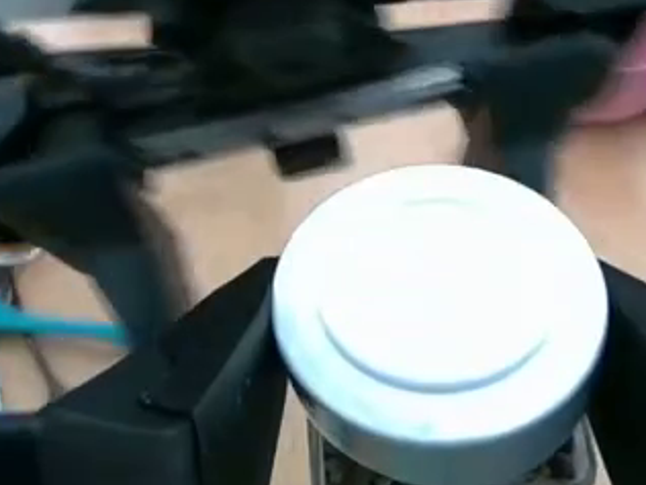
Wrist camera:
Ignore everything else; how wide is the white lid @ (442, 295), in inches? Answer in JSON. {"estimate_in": 1.7}
